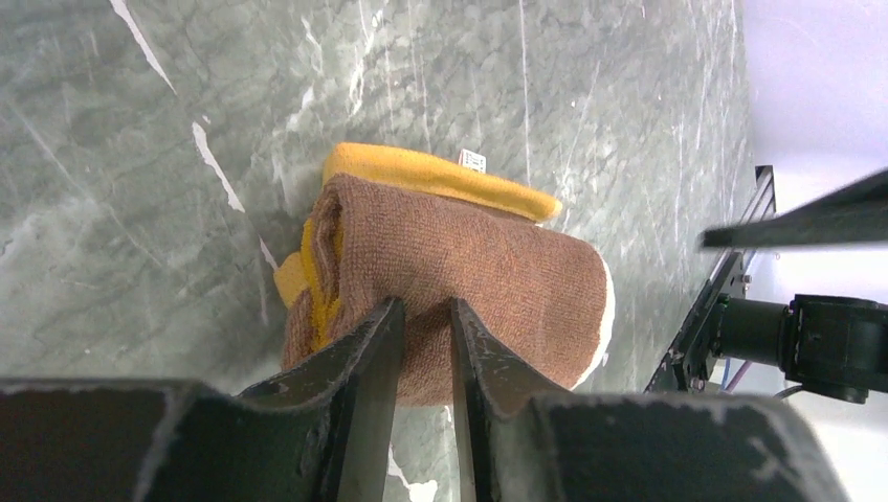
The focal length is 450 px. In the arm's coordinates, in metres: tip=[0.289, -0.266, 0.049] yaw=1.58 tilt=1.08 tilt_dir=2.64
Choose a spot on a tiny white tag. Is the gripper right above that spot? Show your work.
Tiny white tag: at (472, 159)
Where the gripper would land: (424, 306)
Gap right in the picture: about 0.065 m
Gap up in the picture: about 0.063 m
Picture right, in the arm's axes = (cos(yaw), sin(yaw)) = (cos(1.58), sin(1.58)) = (-0.009, 1.000)
Picture up, in the arm's axes = (-sin(yaw), cos(yaw)) = (-1.000, -0.009)
Move = gap right * picture right + gap up * picture up = 0.065 * (-0.009, 1.000) + 0.063 * (-1.000, -0.009) = (-0.064, 0.064) m
New position = tip + move = (0.289, -0.266) + (-0.064, 0.064) = (0.225, -0.202) m
Length of the move = sqrt((-0.064)^2 + 0.064^2) = 0.091 m
Lined up (within 0.02 m)? 0.091 >= 0.02, so no
